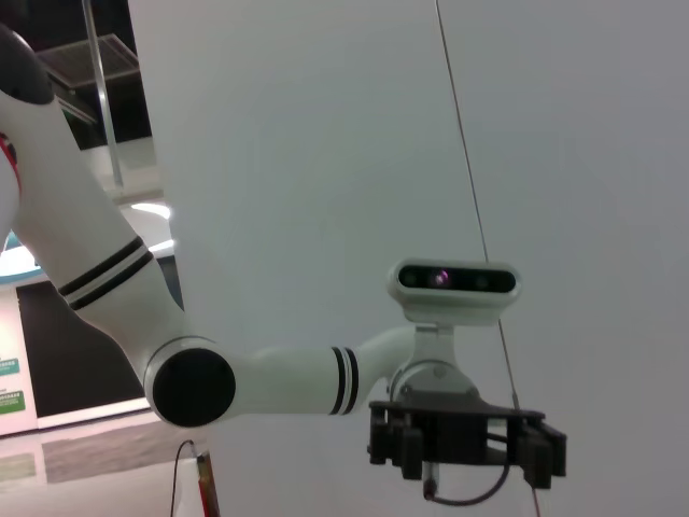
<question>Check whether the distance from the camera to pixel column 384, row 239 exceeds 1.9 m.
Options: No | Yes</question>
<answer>No</answer>
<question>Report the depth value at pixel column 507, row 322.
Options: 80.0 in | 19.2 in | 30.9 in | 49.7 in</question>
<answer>30.9 in</answer>
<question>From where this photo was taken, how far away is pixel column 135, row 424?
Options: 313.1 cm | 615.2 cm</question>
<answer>313.1 cm</answer>
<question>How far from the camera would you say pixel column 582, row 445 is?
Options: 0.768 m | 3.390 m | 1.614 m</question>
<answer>0.768 m</answer>
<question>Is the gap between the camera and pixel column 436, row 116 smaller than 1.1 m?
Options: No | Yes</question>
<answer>Yes</answer>
